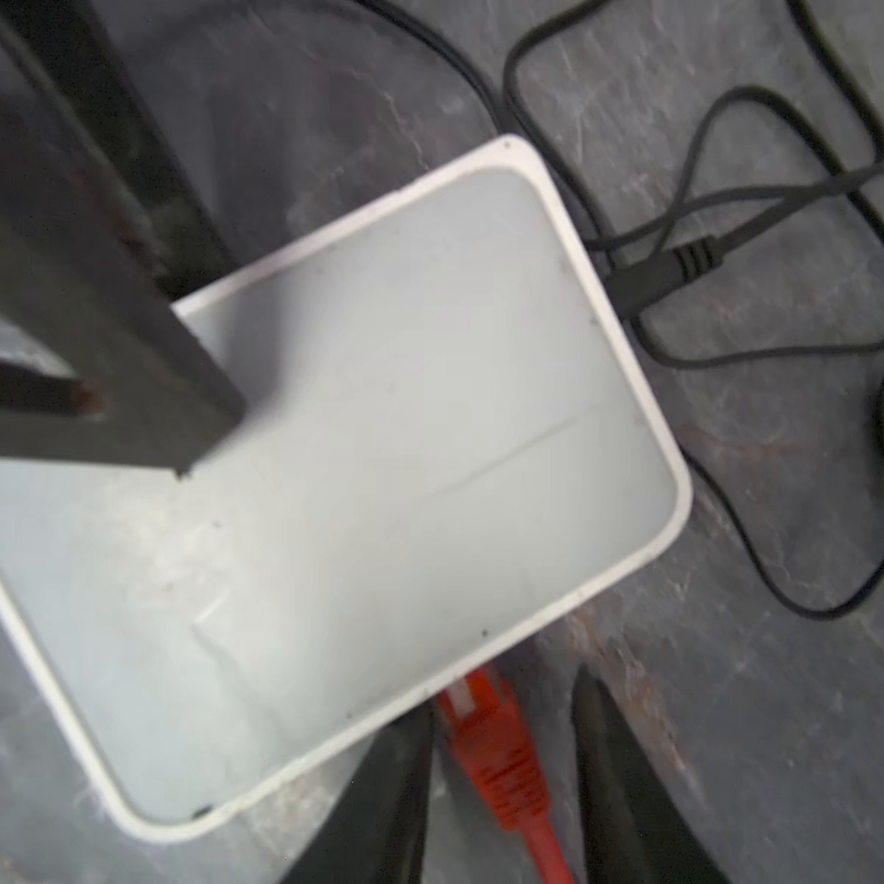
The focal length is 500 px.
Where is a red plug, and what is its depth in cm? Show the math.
Pixel: (487, 735)
Edge pixels: (479, 795), (542, 769)
Span in the image = sqrt((542 - 479)^2 + (795 - 769)^2) = 68 px
True span ≈ 1.2 cm
Depth = focal length * true span / span in the image = 500 * 1.2 / 68 = 8.8 cm
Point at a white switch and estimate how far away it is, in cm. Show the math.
Pixel: (322, 474)
Edge pixels: (27, 670), (612, 310)
Span in the image = sqrt((612 - 27)^2 + (670 - 310)^2) = 687 px
True span ≈ 10.3 cm
Depth = focal length * true span / span in the image = 500 * 10.3 / 687 = 7.5 cm
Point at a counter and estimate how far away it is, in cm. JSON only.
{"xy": [782, 727], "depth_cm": 11.0}
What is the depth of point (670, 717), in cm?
10.7
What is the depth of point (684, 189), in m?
0.106
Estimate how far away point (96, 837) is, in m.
0.095
